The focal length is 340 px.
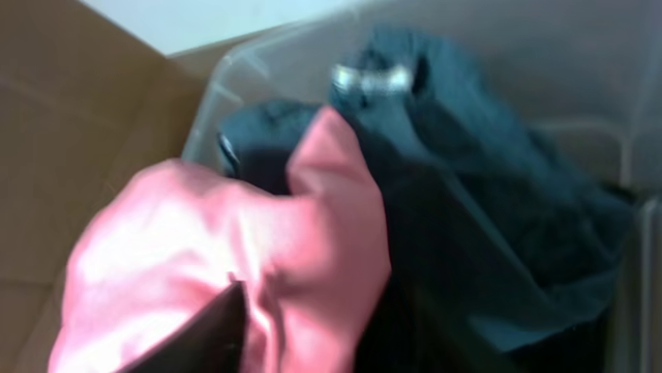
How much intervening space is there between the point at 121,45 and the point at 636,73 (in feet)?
2.979

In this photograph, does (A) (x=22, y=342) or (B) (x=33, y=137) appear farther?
(A) (x=22, y=342)

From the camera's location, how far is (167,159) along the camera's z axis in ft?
1.995

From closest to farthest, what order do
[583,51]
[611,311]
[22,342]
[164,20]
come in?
[611,311]
[583,51]
[164,20]
[22,342]

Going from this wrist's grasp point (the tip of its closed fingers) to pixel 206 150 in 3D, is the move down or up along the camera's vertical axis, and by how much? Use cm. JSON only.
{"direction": "up", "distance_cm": 6.2}

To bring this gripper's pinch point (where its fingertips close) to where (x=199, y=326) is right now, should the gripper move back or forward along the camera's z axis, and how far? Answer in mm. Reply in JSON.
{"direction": "back", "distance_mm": 28}

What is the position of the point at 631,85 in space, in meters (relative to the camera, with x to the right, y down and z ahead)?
(0.195, -0.064, 0.213)

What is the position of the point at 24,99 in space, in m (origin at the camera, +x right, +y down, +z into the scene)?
(-0.611, -0.171, 0.669)

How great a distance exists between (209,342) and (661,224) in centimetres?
23.6

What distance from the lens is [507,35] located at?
280mm

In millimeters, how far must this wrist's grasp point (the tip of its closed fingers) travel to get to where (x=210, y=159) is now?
202

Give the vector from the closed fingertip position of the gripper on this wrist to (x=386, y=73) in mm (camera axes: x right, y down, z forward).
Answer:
(30, -92, 76)

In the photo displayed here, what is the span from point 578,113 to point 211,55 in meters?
0.613

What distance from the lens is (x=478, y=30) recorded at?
0.981ft

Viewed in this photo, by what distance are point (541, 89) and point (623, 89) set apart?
4.6 cm

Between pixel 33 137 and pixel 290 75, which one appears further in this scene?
pixel 33 137

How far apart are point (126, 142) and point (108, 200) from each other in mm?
145

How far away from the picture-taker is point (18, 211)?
0.693m

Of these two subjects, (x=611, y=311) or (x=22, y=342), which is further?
(x=22, y=342)

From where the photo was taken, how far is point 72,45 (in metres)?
0.707

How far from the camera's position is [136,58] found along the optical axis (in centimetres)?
79.1

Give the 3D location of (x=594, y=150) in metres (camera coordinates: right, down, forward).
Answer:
(0.169, -0.022, 0.211)

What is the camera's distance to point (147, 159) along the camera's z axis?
66.9 cm

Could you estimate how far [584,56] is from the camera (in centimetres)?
23.7

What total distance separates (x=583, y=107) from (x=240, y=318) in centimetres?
25.6

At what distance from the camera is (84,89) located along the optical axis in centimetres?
73.4

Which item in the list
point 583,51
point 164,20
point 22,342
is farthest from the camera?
point 22,342
